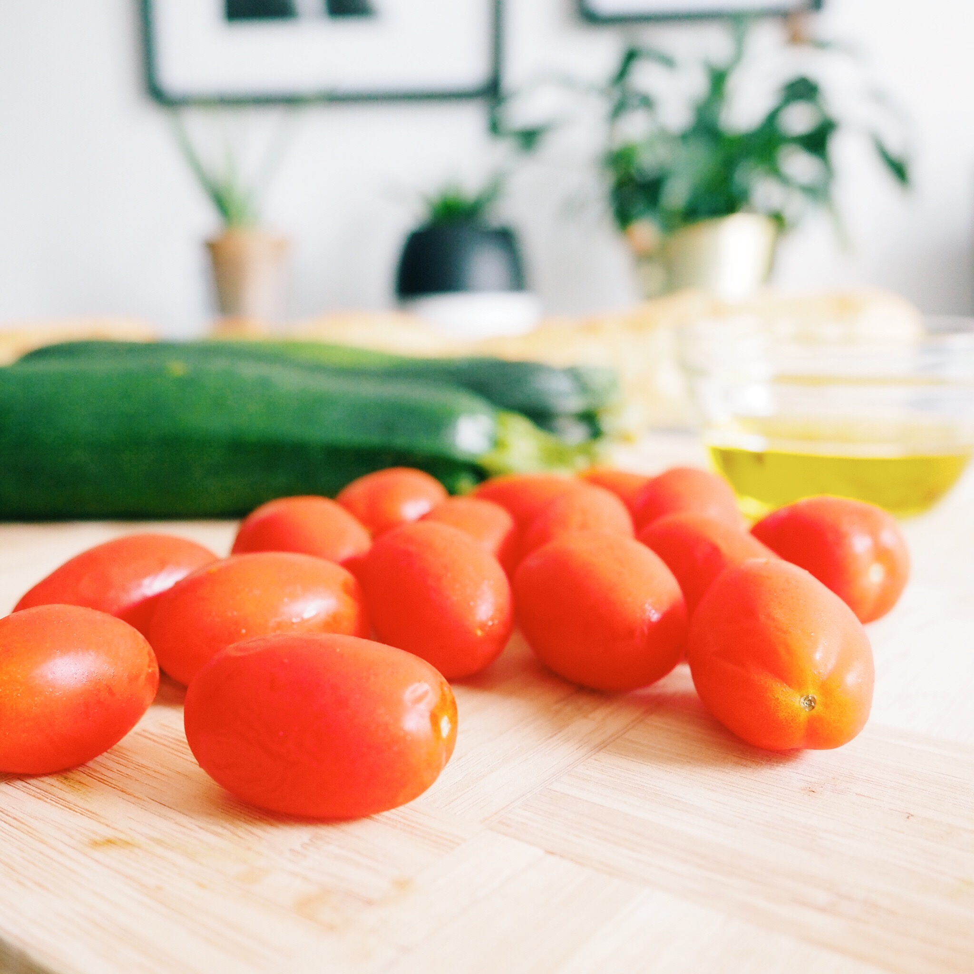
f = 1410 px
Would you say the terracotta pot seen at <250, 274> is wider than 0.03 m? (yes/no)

yes

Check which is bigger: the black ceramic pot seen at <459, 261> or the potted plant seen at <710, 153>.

potted plant

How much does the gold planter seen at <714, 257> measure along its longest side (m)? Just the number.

0.14

